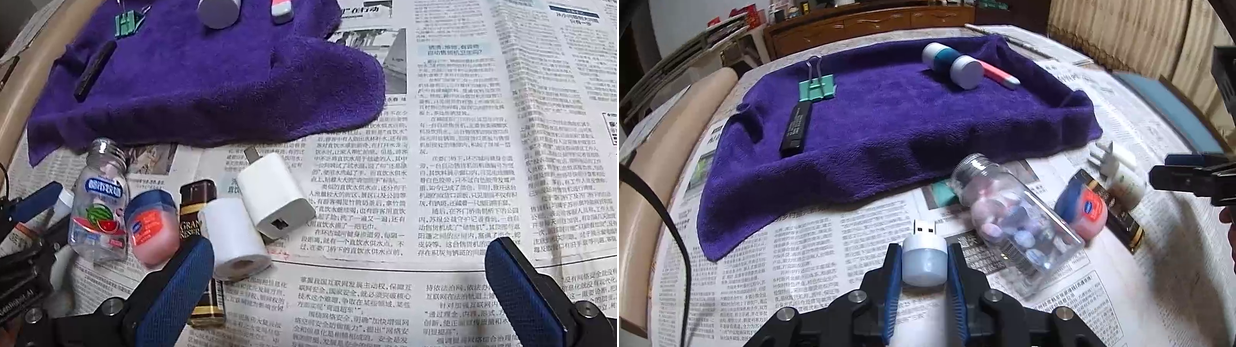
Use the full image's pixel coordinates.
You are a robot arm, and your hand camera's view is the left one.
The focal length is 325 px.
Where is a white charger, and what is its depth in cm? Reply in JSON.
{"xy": [275, 195], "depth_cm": 13.6}
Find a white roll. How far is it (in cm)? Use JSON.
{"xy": [235, 240], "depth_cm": 12.9}
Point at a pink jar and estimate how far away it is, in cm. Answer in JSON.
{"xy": [152, 226], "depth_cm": 14.7}
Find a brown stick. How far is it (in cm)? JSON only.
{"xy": [196, 194], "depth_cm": 16.4}
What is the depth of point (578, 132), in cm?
14.7
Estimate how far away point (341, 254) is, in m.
0.144
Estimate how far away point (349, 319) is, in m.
0.128
